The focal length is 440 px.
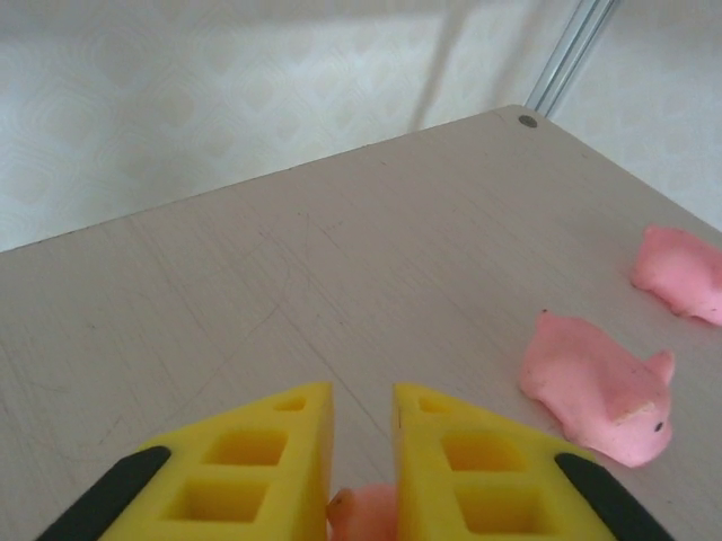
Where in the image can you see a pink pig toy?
(367, 513)

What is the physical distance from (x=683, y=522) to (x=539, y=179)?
6.49 inches

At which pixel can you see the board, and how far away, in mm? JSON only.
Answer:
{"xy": [282, 259], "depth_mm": 159}

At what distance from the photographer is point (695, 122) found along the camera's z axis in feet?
1.757

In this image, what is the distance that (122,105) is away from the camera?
0.881 ft

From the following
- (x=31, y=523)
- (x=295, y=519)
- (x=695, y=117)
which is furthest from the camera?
(x=695, y=117)

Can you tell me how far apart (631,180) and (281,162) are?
10.73 inches

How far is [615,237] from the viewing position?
21.7cm

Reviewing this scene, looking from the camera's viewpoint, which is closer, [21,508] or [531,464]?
[531,464]

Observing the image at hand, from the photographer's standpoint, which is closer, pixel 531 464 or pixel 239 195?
pixel 531 464

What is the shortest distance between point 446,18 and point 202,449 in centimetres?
44.0

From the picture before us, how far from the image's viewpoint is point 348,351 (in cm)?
13.9

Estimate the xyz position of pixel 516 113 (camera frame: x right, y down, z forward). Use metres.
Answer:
(0.103, -0.102, 0.289)

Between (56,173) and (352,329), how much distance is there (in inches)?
9.37

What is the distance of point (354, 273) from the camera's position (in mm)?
162

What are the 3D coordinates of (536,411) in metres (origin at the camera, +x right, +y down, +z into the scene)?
(0.056, 0.046, 0.140)

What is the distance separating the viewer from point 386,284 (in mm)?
162

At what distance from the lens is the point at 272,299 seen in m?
0.146

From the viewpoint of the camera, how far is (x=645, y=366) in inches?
5.11
